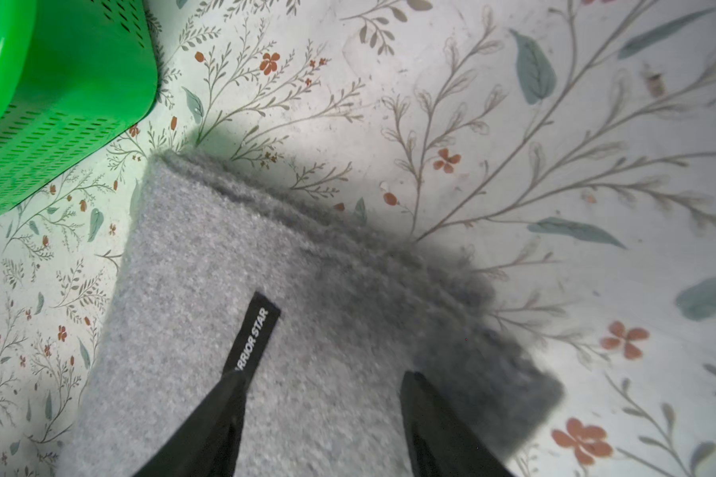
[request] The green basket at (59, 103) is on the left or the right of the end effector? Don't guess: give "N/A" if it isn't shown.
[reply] Pretty sure it's left.
